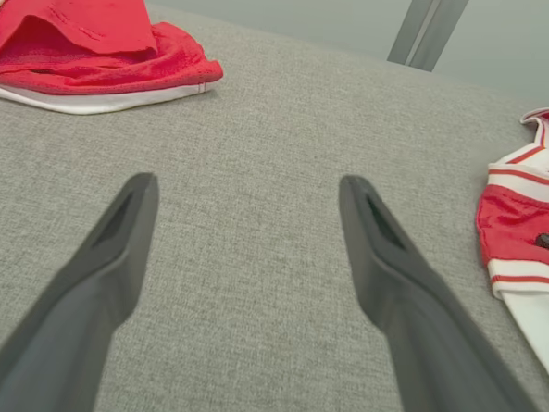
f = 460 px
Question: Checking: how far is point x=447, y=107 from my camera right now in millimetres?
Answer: 386 mm.

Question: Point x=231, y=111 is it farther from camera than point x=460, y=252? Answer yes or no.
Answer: Yes.

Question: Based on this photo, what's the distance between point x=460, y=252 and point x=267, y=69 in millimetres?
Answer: 199 mm.

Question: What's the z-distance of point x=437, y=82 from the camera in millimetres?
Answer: 435 mm.

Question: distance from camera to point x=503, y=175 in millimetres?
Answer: 290 mm.

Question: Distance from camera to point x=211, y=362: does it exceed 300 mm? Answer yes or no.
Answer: No.

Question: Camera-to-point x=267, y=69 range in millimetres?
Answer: 358 mm.

